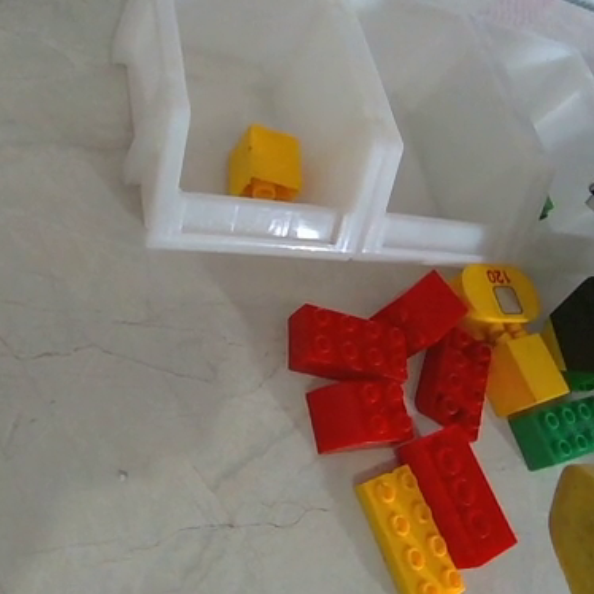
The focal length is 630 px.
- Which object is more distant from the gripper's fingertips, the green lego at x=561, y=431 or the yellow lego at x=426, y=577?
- the green lego
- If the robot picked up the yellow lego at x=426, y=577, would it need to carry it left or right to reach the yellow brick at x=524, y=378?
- right
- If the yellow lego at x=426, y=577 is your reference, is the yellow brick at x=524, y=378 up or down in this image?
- up
